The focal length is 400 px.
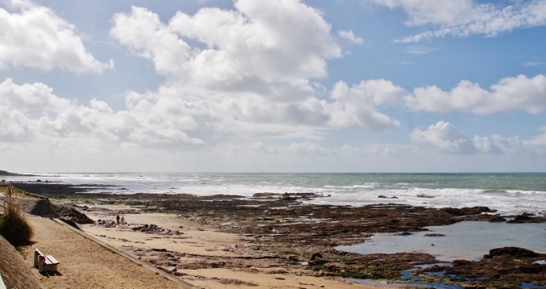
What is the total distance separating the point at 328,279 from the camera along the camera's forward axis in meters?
12.6

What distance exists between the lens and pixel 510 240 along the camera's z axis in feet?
64.9

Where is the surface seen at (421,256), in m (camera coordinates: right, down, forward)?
(5.89, 4.44, 15.92)

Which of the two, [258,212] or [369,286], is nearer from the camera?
[369,286]

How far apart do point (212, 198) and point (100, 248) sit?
3628 centimetres

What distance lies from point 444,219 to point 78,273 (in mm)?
24763

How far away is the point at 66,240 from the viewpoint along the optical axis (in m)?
13.6

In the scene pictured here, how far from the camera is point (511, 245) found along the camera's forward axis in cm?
1873

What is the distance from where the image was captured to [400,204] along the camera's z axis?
38.7m

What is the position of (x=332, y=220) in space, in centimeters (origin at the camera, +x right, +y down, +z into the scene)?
(413, 528, 2775)

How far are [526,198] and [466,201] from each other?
688 centimetres

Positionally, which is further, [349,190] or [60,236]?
[349,190]

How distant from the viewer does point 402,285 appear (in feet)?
39.8

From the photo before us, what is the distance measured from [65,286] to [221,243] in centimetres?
1071

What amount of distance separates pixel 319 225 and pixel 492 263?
1152 cm

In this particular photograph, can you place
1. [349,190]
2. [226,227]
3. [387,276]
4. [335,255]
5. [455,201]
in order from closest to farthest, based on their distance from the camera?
[387,276], [335,255], [226,227], [455,201], [349,190]

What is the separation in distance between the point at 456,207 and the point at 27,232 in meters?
33.6

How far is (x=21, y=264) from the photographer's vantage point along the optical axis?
8870 mm

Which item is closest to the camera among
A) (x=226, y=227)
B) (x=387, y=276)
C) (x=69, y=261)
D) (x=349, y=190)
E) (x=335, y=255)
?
(x=69, y=261)

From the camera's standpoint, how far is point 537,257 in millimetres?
15330

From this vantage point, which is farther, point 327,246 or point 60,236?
point 327,246

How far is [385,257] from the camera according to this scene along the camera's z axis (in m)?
15.7

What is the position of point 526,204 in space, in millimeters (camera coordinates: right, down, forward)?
(23454, 5598, 37378)
